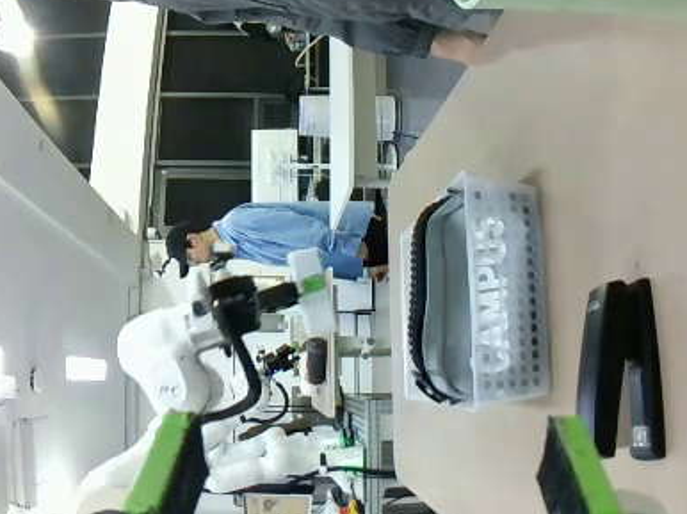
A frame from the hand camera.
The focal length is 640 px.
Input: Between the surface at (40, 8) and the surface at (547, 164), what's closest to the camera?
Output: The surface at (547, 164).
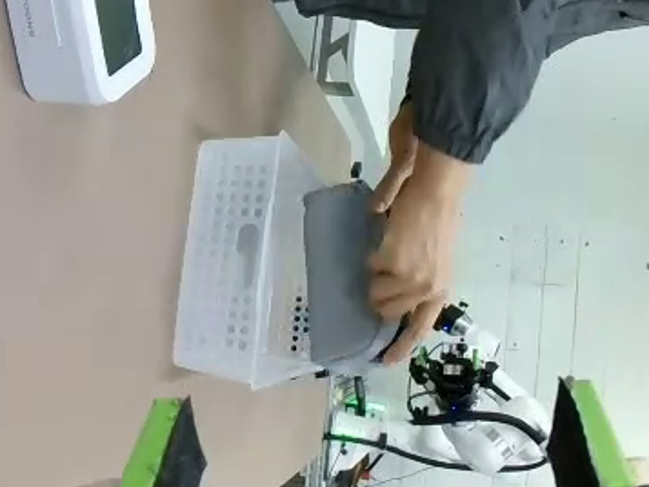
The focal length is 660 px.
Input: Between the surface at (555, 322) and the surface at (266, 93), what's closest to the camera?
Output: The surface at (266, 93).
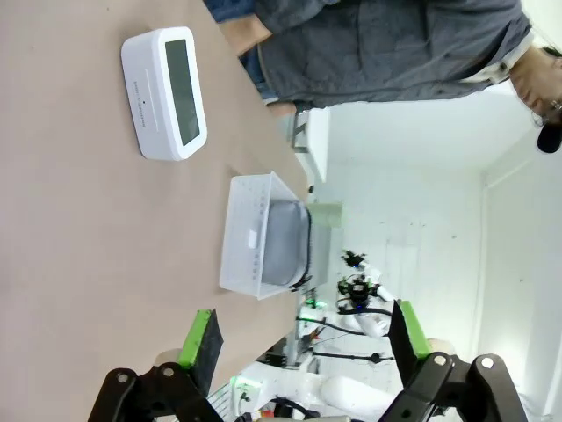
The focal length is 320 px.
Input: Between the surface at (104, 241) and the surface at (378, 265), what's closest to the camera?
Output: The surface at (104, 241).
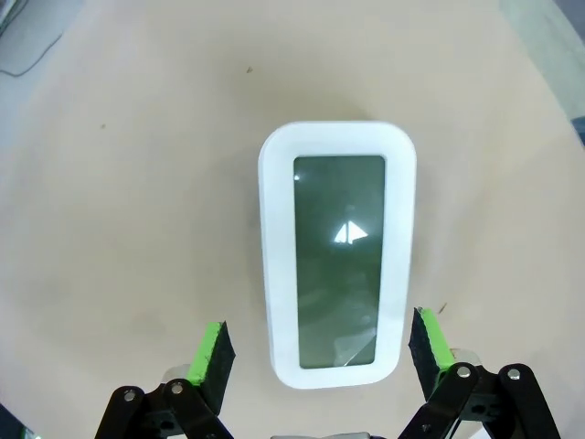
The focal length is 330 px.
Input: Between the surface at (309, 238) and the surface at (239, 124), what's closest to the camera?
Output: The surface at (309, 238).
